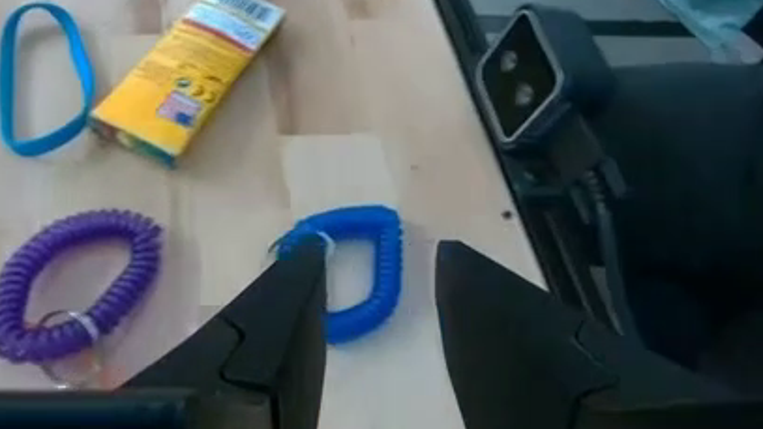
To line the purple coil at (23, 343) up horizontally with the blue coil at (368, 221) in the image, which way should it not slide, right or left?
A. left B. right
Answer:
A.
If the picture were mirrored top-to-bottom, would the blue coil at (368, 221) then sit nearer the bottom edge than the purple coil at (23, 343)?
A. yes B. no
Answer:
A.
To put a marker next to the blue coil at (368, 221) on the side farthest from the purple coil at (23, 343), should it go on the right or left of the blue coil at (368, 221) in the photo?
A. right B. left
Answer:
A.
